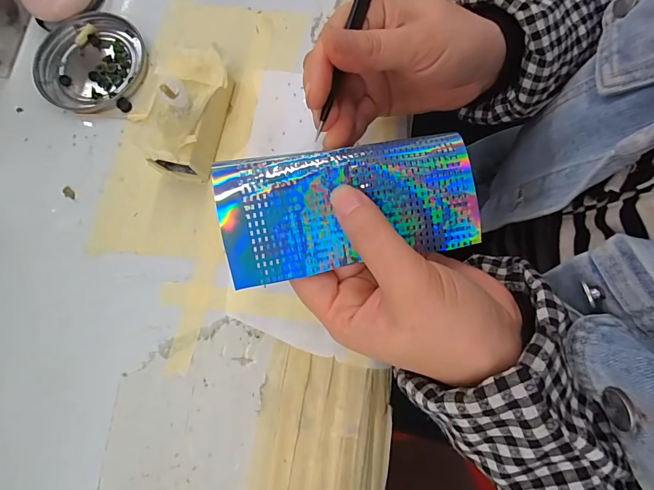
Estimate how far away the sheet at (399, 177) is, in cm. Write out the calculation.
Edges: (219, 227), (474, 180)
Real span ≈ 12.8 cm
Span in pixels = sqrt((474 - 219)^2 + (227 - 180)^2) = 259 px
Focal length ≈ 390 px
Distance = focal length * real span / span in pixels = 390 * 12.8 / 259 = 19.3 cm
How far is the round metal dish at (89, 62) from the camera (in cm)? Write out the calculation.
Edges: (33, 62), (147, 62)
Real span ≈ 8.5 cm
Span in pixels = 147 - 33 = 114 px
Distance = focal length * real span / span in pixels = 390 * 8.5 / 114 = 29.1 cm
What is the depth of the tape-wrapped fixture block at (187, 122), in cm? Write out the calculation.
Edges: (213, 47), (178, 175)
Real span ≈ 8.8 cm
Span in pixels = sqrt((213 - 178)^2 + (175 - 47)^2) = 133 px
Distance = focal length * real span / span in pixels = 390 * 8.8 / 133 = 25.8 cm
